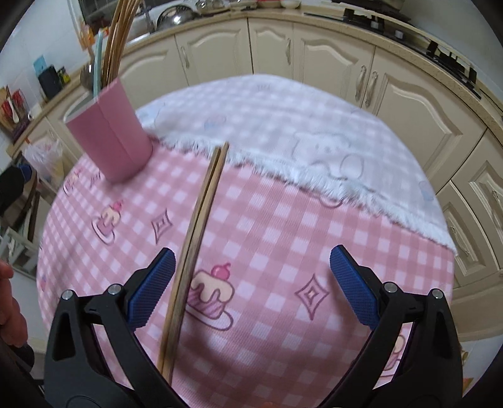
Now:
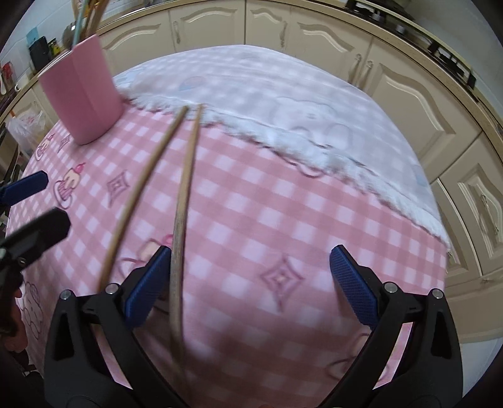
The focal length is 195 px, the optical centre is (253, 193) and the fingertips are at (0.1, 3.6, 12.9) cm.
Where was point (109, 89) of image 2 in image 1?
[137, 130]
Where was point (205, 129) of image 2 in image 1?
[236, 169]
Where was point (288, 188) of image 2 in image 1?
[312, 219]
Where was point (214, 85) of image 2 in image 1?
[237, 123]
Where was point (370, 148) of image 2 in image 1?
[380, 173]
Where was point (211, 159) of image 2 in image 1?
[245, 198]
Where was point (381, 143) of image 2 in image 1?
[390, 166]
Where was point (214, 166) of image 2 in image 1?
[248, 204]
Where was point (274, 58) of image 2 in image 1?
[286, 88]
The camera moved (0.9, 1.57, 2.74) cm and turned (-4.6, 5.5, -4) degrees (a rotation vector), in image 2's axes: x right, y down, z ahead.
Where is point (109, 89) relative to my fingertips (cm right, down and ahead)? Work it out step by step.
Same point in image 1: (137, 130)
Lens distortion: too large to triangulate
Estimated depth ≈ 14.7 cm
Right of the camera ≈ -15.9 cm
Down from the camera ≈ -11.5 cm
Offset = (right, down, depth) - fingertips = (-15.9, -11.5, 14.7) - (0.1, 3.6, 12.9) = (-16.0, -15.1, 1.8) cm
If I closed now, would that point be between the fingertips? no
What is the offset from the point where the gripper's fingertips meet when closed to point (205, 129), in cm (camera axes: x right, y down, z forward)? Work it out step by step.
Same point in image 1: (236, 169)
Lens distortion: too large to triangulate
Estimated depth ≈ 16.1 cm
Right of the camera ≈ -4.2 cm
Down from the camera ≈ -5.6 cm
Offset = (right, down, depth) - fingertips = (-4.2, -5.6, 16.1) - (0.1, 3.6, 12.9) = (-4.3, -9.2, 3.2) cm
If I closed now, would that point be between the fingertips? no
